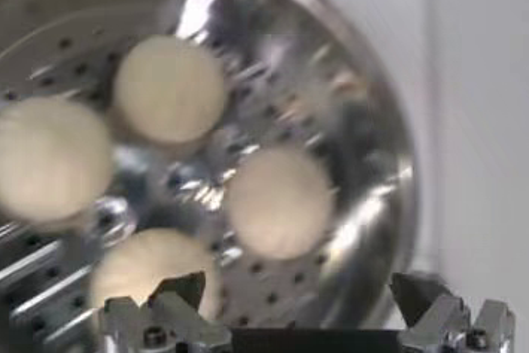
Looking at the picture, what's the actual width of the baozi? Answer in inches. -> ~2.9 inches
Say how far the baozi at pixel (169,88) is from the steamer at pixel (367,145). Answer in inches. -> ~5.7 inches
